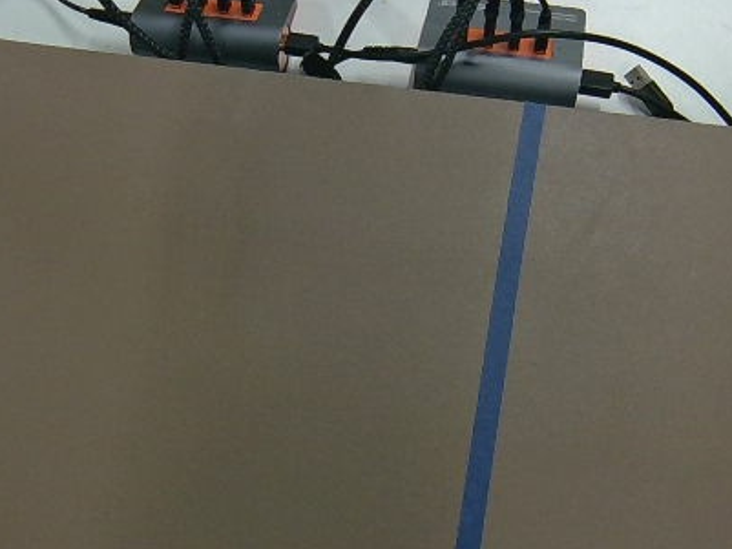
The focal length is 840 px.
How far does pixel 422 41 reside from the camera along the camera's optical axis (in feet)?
1.64

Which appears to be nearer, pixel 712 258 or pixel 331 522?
pixel 331 522

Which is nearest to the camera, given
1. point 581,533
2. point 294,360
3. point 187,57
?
point 581,533

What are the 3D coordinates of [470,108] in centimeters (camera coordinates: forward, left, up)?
(40.5, -4.9, 7.9)

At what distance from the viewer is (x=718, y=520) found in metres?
0.35

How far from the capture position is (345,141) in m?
0.40

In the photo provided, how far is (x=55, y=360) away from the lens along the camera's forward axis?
1.241ft

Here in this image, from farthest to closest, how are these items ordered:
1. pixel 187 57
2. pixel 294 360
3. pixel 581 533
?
pixel 187 57, pixel 294 360, pixel 581 533

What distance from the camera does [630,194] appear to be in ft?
1.28

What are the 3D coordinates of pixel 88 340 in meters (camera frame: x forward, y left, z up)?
(0.380, 0.127, -0.030)

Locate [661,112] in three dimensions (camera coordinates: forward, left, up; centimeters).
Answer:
(50.0, -17.2, 9.5)

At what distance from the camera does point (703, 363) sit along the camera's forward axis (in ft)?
1.21

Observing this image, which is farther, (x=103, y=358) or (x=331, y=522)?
(x=103, y=358)

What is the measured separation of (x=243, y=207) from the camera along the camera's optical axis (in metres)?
0.40

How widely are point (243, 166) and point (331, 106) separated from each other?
2.03 inches

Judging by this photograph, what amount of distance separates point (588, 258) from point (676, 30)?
223 mm

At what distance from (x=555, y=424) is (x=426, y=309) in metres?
0.07

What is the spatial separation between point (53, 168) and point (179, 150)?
0.06 meters

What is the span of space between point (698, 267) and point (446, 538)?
16.3cm

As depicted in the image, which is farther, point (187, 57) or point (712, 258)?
point (187, 57)

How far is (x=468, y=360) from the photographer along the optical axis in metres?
0.37

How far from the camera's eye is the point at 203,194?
1.307ft

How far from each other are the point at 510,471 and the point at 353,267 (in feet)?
0.37
